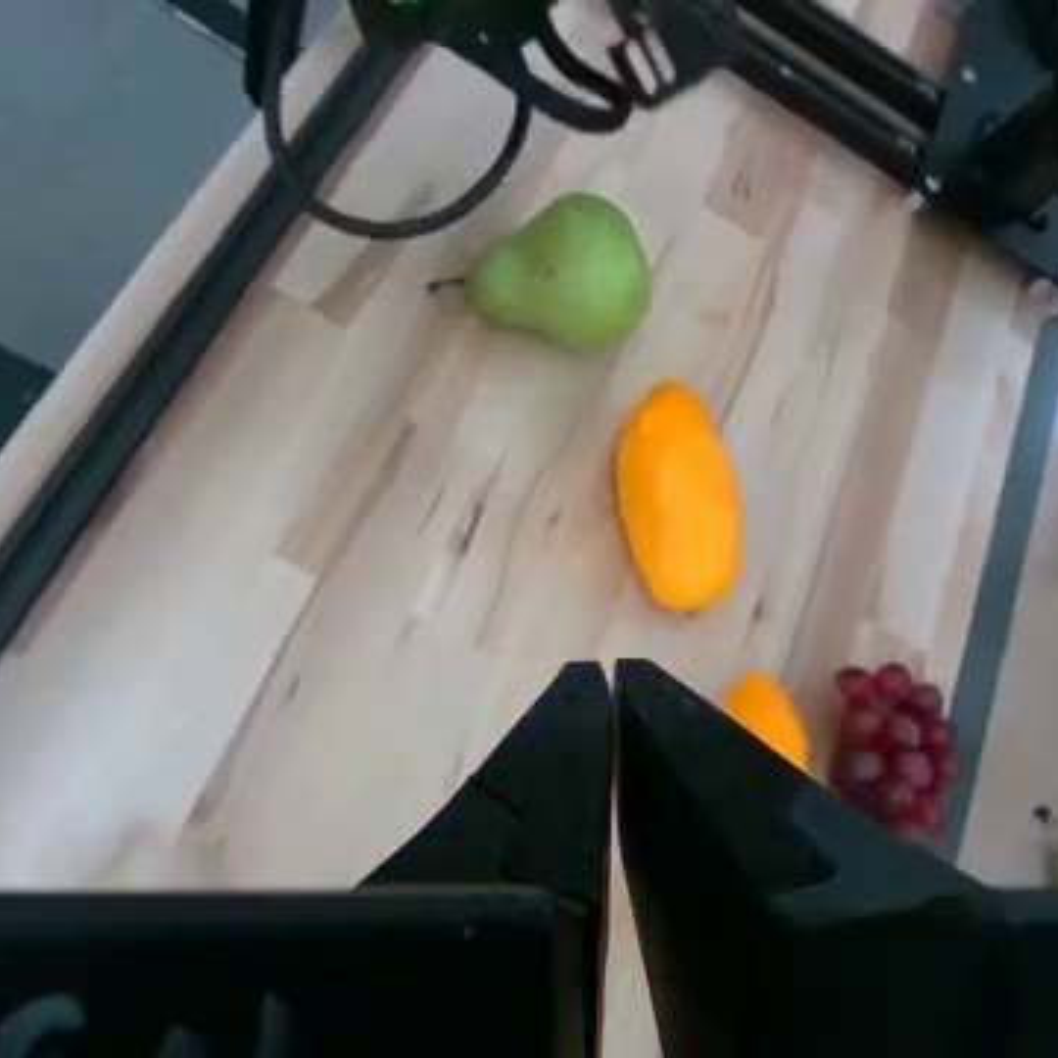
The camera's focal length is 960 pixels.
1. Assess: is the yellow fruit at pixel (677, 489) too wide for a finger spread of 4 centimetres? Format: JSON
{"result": true}
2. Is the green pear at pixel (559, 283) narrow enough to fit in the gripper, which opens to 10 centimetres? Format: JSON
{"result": true}
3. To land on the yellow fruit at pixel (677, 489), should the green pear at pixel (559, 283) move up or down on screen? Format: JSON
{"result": "down"}
